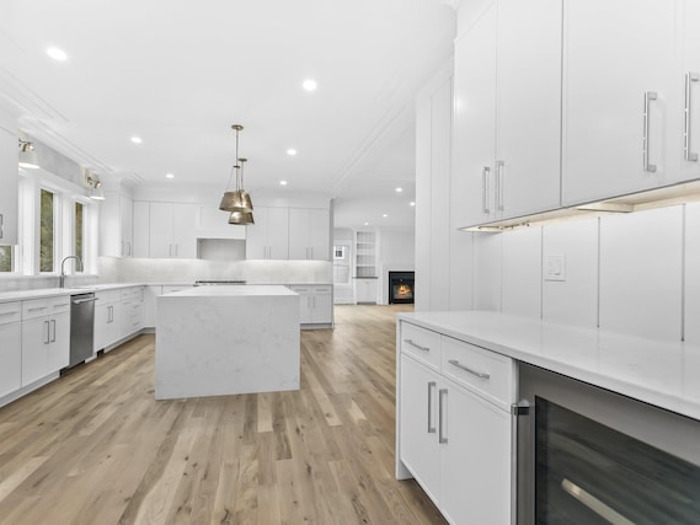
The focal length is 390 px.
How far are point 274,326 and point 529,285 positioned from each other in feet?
7.89

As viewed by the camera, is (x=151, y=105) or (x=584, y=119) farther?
(x=151, y=105)

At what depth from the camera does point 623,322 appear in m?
1.47

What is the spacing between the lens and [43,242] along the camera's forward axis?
5.13 metres

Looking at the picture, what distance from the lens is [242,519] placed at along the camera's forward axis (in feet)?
5.87

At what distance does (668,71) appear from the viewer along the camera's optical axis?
107cm

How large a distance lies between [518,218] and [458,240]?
907 mm

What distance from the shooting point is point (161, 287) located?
22.5 feet

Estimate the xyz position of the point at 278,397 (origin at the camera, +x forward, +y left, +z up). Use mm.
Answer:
(3515, 633, -1203)

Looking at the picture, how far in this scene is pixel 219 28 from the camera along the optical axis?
8.36 ft

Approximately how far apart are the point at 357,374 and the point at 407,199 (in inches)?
199

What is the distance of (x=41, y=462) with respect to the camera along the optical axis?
7.54 ft

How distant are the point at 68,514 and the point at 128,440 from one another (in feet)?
2.65

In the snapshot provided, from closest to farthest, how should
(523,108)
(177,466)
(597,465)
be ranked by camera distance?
(597,465) → (523,108) → (177,466)

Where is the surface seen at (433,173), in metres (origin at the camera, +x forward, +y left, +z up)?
(2.97, -0.63, 0.67)

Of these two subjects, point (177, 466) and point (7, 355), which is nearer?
point (177, 466)

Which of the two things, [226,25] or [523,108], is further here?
[226,25]

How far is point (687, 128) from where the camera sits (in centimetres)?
101

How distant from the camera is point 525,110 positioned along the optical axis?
1626mm

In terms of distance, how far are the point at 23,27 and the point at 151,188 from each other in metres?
4.89

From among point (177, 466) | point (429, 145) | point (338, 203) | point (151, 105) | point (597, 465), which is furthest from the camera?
point (338, 203)

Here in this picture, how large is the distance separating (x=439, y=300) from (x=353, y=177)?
3956 millimetres

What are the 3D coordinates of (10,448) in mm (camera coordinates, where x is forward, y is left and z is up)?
(2486, 2127, -1164)
